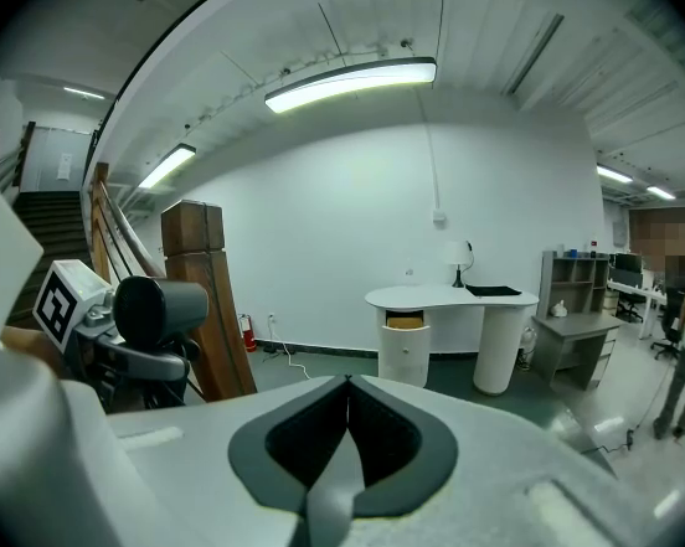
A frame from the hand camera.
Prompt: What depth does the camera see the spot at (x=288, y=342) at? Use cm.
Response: Maybe 206.1 cm.

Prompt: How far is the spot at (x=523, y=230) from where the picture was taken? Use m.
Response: Around 1.199 m.

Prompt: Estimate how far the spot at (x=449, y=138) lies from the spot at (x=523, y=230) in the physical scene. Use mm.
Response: I get 1009 mm.

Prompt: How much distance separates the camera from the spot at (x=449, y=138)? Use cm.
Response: 128.8 cm.

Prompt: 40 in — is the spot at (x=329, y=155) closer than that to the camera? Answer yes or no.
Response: no

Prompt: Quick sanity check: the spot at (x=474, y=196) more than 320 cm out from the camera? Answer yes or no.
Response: no

